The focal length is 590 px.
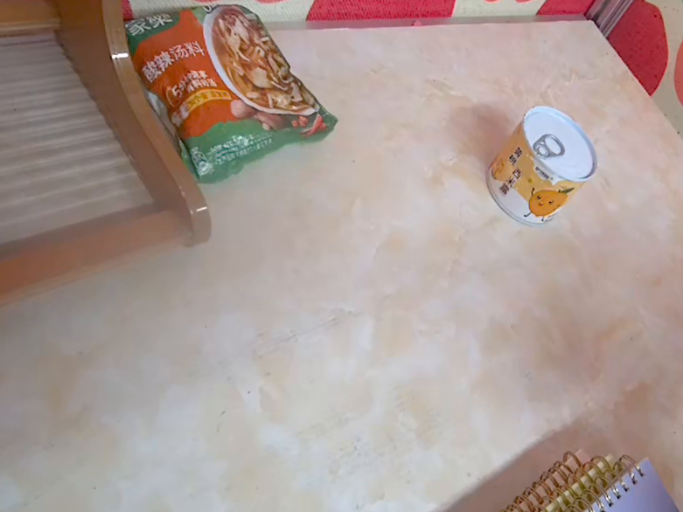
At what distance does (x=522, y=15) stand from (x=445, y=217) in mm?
390

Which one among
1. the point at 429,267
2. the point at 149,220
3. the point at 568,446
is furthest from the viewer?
the point at 429,267

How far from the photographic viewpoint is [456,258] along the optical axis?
450mm

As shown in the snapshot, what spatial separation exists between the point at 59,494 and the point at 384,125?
33.4 centimetres

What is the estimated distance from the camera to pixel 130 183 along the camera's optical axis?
1.300ft

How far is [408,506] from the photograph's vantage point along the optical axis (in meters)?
0.34

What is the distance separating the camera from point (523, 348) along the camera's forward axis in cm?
42.1

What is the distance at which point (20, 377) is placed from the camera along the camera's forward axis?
32.2cm

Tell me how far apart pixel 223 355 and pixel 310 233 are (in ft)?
0.34

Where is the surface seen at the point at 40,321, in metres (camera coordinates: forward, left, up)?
(0.340, 0.150, -0.033)

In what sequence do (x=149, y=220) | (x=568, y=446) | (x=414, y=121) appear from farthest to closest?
(x=414, y=121) > (x=568, y=446) > (x=149, y=220)

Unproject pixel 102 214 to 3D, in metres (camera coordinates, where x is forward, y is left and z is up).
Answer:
(0.379, 0.133, 0.022)

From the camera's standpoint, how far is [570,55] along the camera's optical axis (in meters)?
0.67

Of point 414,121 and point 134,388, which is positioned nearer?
point 134,388

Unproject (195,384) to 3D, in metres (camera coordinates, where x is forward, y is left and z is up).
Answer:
(0.342, 0.076, -0.067)

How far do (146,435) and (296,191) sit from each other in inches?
7.31

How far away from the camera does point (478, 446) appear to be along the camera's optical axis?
368mm

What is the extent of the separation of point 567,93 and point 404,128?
0.24 m

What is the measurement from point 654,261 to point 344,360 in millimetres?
338

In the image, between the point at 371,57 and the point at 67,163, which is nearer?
the point at 67,163

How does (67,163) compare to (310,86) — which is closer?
(67,163)

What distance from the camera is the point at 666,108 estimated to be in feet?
2.44

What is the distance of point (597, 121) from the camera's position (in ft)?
2.03
